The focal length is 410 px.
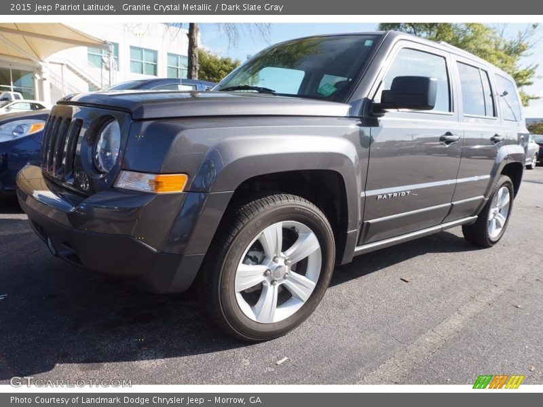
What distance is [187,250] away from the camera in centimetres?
198

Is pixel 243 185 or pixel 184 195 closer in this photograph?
pixel 184 195

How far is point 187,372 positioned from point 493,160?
136 inches

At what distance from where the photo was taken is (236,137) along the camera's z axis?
2.03 meters

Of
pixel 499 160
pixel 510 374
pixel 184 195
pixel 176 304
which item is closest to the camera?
pixel 184 195

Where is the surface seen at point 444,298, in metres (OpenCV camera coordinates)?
(1.34, 0.73, 3.17)

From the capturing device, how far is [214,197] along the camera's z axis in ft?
6.48

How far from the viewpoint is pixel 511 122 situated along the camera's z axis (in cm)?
448

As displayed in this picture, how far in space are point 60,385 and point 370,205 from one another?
203cm

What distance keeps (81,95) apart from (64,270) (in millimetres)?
1444

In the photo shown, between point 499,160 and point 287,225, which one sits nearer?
point 287,225

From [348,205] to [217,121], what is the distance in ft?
3.33

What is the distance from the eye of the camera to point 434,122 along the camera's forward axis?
3.17m

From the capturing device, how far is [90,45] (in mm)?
17625

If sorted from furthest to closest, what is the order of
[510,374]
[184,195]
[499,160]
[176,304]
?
[499,160], [176,304], [510,374], [184,195]

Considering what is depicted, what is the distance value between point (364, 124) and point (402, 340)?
1357 mm

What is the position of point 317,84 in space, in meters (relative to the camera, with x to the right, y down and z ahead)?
(0.32, -0.83, 2.86)

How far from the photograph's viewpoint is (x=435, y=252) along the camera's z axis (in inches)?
171

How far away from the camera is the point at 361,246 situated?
2.86 meters

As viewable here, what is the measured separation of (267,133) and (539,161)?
2288cm

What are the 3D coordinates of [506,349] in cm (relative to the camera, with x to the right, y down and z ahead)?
(142, 88, 249)

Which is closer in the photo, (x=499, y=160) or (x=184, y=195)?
(x=184, y=195)

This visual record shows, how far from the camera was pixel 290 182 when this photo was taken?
2652 mm
